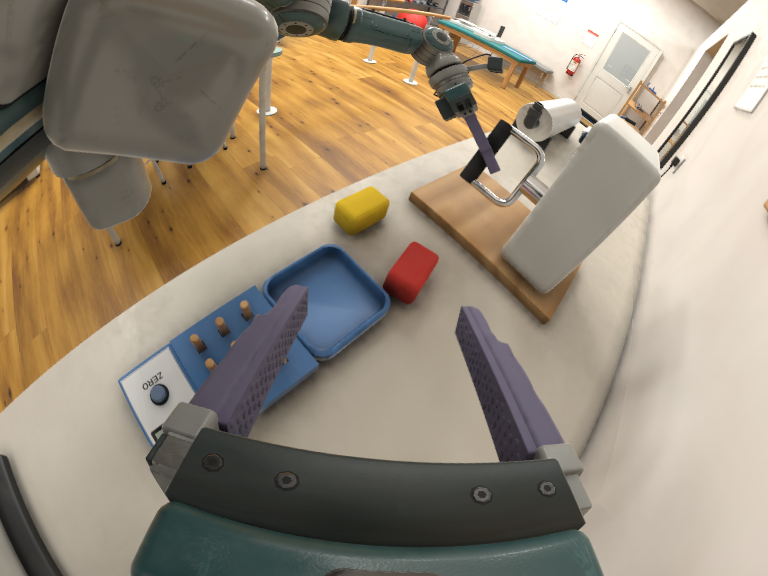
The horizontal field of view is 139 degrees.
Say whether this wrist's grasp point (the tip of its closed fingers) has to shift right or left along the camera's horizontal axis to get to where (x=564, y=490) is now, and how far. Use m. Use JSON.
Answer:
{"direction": "right", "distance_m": 0.038}

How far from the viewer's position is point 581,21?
330.0 centimetres

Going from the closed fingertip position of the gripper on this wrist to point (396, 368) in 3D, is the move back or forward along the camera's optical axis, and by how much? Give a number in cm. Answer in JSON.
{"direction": "forward", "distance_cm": 19.2}

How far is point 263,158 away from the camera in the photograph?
1.62m

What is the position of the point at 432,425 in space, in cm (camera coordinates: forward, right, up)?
(33.2, 5.5, -15.5)

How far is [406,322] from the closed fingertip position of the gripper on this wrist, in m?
0.23

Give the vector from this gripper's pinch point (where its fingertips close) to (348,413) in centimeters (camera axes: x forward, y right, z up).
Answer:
(15.2, -3.8, -12.2)

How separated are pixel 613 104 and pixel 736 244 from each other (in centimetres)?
576.3

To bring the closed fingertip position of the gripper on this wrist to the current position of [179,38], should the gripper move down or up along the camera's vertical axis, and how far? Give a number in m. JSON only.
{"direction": "up", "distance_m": 0.085}

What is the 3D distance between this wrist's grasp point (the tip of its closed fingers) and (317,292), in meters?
0.23

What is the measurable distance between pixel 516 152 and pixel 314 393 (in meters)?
0.75

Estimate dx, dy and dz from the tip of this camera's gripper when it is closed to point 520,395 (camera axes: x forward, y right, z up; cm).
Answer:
(-7.2, 4.6, -2.4)

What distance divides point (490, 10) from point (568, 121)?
6187 millimetres

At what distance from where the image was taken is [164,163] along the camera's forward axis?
1.57 m

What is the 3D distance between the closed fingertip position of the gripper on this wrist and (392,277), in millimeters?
214

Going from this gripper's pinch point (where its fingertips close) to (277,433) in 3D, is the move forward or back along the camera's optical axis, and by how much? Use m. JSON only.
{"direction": "forward", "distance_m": 0.122}

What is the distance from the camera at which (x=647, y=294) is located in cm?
51.3

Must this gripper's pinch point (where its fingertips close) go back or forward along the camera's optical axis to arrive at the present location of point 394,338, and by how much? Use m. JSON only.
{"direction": "forward", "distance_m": 0.211}

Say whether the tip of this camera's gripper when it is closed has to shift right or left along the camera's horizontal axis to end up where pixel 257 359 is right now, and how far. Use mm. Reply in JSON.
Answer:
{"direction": "left", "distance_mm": 42}

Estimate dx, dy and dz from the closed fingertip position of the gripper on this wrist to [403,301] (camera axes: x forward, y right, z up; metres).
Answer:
(0.232, 0.025, -0.005)
